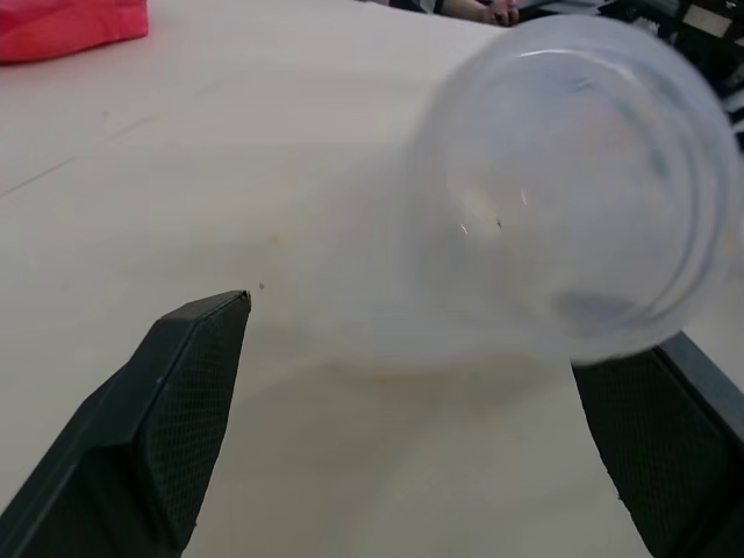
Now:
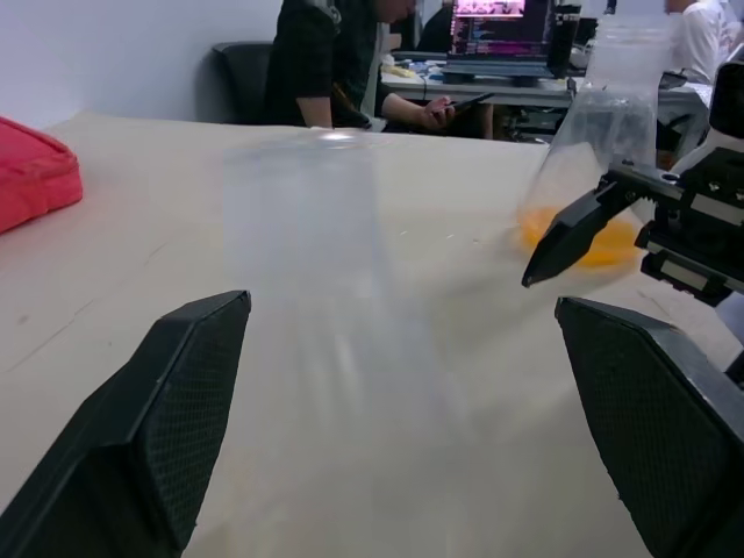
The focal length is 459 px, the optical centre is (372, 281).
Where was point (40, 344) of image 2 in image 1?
[121, 130]
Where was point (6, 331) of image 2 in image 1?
[93, 118]
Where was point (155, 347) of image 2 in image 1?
on the gripper
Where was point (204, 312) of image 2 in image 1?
on the gripper
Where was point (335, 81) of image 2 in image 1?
out of view
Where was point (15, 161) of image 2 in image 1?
out of view
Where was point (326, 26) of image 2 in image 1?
out of view
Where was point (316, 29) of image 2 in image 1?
out of view
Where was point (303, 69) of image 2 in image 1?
out of view
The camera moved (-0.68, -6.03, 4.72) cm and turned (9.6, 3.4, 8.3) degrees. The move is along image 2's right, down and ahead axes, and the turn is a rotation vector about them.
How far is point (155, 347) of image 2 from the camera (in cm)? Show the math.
Same point in image 1: it moves with the camera, so can't triangulate
Depth by eye ≈ 7.0 cm
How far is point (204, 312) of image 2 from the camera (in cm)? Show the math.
Same point in image 1: it moves with the camera, so can't triangulate
Depth by eye ≈ 8.1 cm
